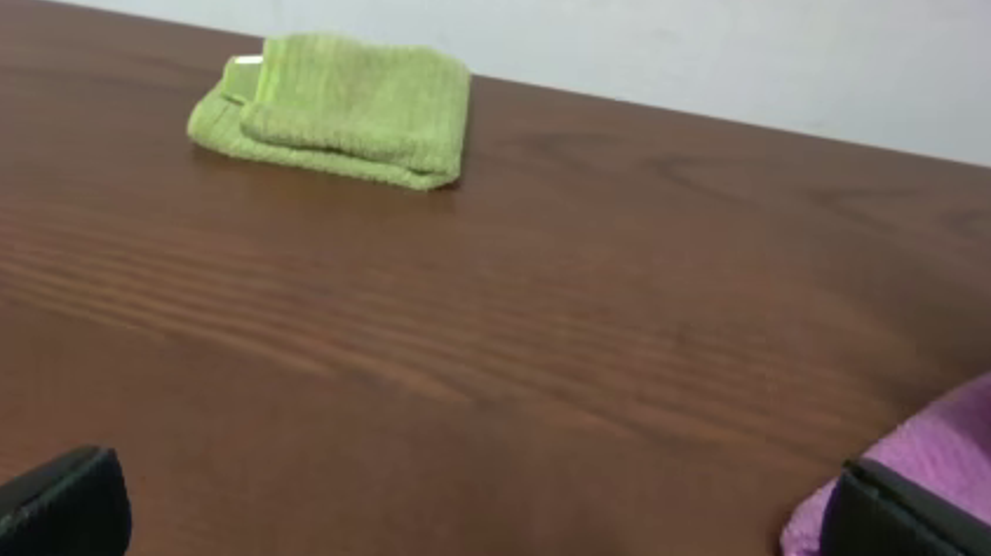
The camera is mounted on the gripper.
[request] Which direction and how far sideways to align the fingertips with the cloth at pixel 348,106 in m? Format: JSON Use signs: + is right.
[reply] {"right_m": -0.078}
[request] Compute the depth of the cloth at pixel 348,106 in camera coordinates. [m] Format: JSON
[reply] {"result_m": 0.482}
